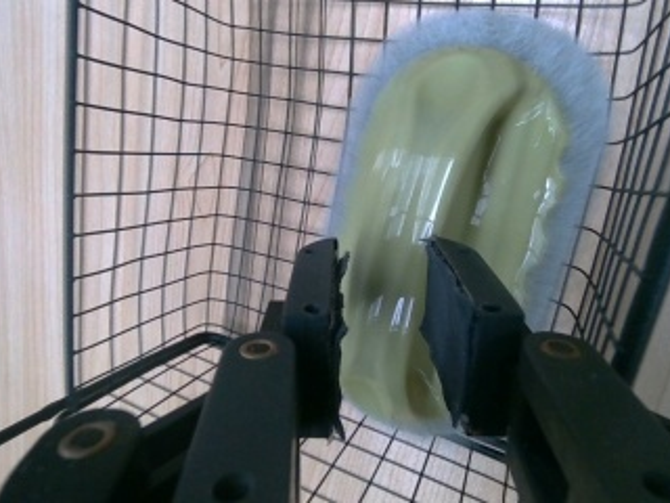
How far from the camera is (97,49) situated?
0.738ft

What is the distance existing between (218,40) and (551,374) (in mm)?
187

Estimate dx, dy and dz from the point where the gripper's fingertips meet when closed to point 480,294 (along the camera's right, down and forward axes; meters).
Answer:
(0.016, 0.001, -0.031)

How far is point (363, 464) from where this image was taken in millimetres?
201

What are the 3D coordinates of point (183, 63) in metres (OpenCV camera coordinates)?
(-0.068, -0.085, 0.203)

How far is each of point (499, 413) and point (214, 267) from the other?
0.162 m

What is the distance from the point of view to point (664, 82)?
133mm

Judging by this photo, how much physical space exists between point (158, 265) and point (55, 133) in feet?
0.323

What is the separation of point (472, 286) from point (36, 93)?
268mm

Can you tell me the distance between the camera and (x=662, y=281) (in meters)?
0.070

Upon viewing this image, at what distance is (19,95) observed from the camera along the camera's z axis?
0.831 feet

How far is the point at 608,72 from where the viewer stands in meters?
0.138

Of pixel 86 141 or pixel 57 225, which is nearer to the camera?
pixel 86 141

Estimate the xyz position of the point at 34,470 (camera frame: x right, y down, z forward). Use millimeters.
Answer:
(-34, 25, 51)

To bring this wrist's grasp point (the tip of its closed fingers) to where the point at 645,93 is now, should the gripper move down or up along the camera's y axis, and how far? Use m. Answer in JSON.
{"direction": "up", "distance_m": 0.054}

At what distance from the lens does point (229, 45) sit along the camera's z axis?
0.632 ft

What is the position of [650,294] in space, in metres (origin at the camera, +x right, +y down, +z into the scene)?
(0.050, 0.007, 0.071)

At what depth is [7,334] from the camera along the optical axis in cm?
29.9

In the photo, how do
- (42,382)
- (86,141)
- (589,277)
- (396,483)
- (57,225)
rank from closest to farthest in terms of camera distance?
1. (589,277)
2. (396,483)
3. (86,141)
4. (57,225)
5. (42,382)

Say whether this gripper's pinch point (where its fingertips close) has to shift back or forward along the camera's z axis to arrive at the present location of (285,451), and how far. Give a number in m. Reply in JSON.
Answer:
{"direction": "back", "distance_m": 0.060}

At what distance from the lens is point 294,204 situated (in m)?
0.193

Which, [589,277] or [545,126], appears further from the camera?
[589,277]

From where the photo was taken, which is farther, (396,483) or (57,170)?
(57,170)

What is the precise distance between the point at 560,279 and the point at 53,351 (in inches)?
11.34

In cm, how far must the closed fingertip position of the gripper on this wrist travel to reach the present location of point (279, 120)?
10.4

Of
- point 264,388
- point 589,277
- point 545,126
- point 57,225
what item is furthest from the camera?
point 57,225
